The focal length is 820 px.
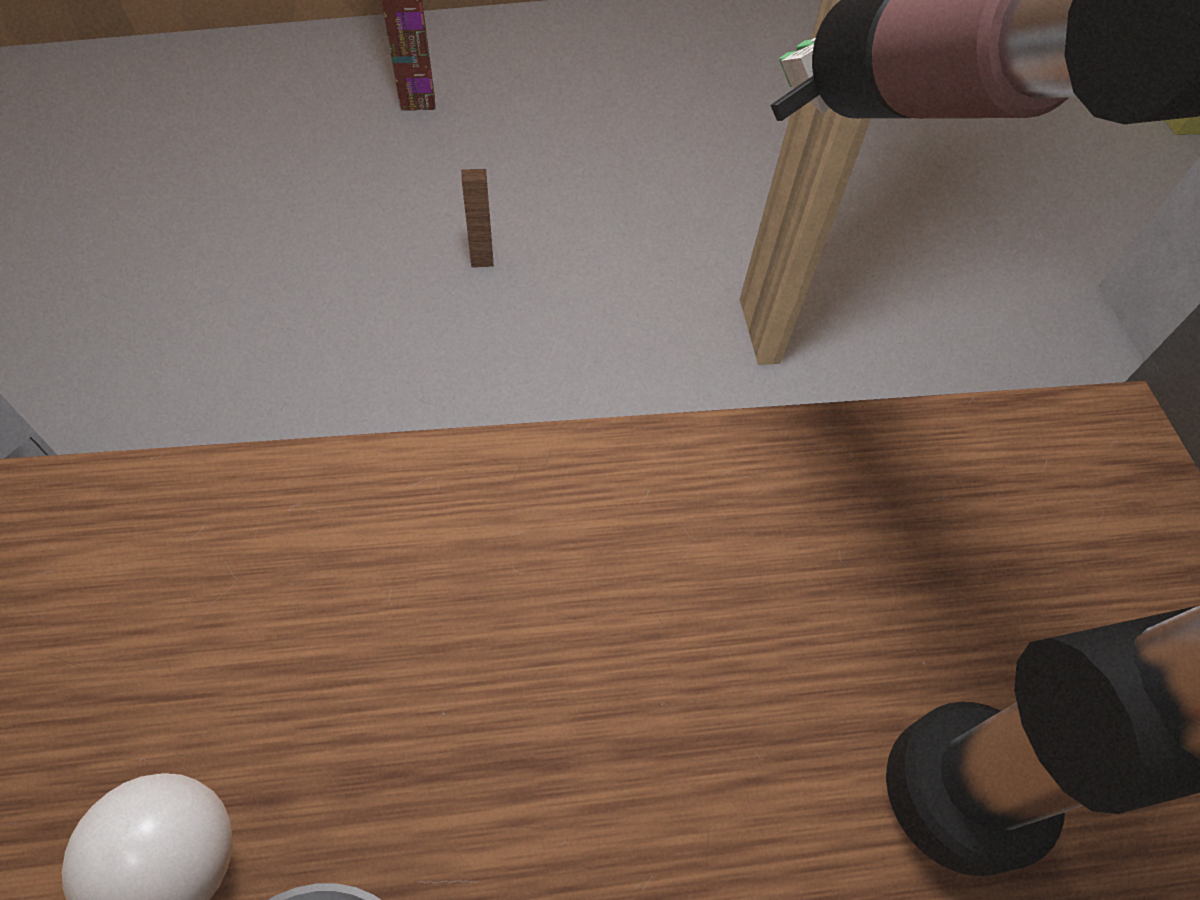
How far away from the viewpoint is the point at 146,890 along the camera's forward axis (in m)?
0.34

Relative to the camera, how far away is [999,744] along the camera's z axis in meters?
0.35

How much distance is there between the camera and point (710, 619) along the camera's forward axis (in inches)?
18.71

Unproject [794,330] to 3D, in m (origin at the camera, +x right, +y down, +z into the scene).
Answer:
(0.424, -0.260, 1.785)

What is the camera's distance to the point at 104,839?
339mm

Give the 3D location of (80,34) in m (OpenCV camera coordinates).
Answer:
(-1.406, -1.125, 2.218)

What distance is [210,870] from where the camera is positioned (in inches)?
14.02

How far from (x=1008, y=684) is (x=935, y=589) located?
6.4cm

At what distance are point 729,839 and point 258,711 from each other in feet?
0.83

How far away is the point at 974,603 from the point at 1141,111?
0.31 meters

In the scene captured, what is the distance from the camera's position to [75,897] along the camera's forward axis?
1.105 ft

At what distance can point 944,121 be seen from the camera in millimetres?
2224

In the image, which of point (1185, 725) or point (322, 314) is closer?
point (1185, 725)

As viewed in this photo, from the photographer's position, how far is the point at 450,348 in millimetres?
1710

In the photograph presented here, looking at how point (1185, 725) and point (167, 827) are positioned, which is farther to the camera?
point (167, 827)

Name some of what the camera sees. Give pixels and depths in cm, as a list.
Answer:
- ball (150, 843): 34.1 cm

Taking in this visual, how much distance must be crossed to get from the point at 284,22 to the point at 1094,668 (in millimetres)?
2641

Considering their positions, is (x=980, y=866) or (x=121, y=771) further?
(x=121, y=771)
